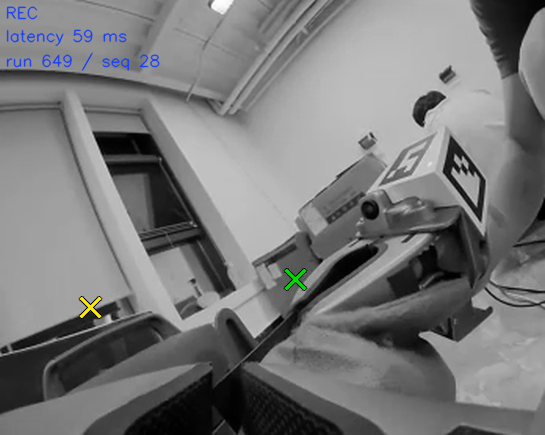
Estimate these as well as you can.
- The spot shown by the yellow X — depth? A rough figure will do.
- 0.9 m
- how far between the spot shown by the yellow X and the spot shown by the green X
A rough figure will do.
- 1.2 m
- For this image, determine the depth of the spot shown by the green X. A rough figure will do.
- 1.5 m
